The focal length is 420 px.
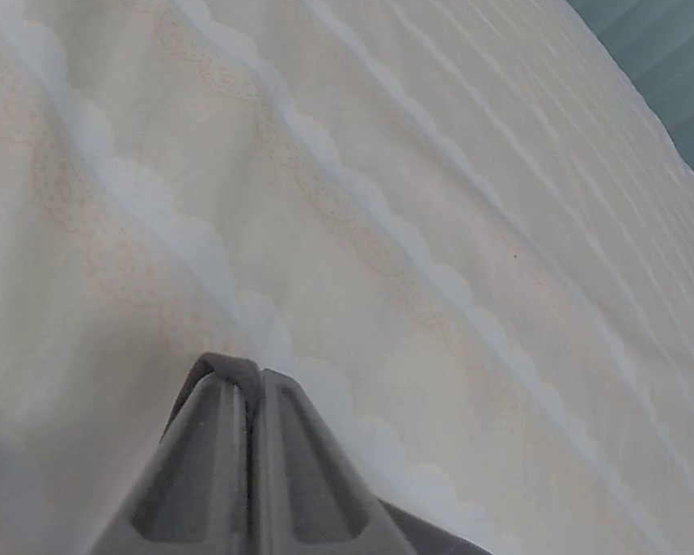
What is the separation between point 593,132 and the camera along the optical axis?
0.435 metres

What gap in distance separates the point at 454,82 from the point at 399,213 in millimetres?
134

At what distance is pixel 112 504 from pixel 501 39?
0.442m

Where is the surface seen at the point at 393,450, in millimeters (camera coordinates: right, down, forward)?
(17, 58, 145)

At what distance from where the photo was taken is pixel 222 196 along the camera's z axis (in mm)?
128

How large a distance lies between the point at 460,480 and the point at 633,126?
73.6 centimetres

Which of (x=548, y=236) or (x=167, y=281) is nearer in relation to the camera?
(x=167, y=281)

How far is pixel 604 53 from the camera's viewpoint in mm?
812

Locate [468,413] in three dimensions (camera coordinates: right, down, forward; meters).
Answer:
(0.049, 0.055, 0.172)

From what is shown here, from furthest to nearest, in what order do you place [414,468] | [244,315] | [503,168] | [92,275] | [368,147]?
[503,168]
[368,147]
[414,468]
[244,315]
[92,275]

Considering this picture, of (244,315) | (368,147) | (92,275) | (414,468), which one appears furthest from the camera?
(368,147)

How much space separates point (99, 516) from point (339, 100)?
174mm

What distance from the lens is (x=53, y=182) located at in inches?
3.69

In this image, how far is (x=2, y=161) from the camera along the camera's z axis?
8.4 cm

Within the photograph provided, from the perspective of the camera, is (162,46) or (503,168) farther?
(503,168)

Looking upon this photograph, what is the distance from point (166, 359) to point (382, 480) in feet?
0.264

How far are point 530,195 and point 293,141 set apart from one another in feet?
0.584

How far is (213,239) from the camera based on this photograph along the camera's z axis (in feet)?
0.401

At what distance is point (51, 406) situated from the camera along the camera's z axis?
0.083 m

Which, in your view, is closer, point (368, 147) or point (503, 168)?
point (368, 147)

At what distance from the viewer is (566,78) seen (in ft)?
1.517

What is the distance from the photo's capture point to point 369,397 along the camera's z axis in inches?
5.68

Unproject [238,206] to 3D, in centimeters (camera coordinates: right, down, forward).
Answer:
(-3.5, -2.2, 13.1)
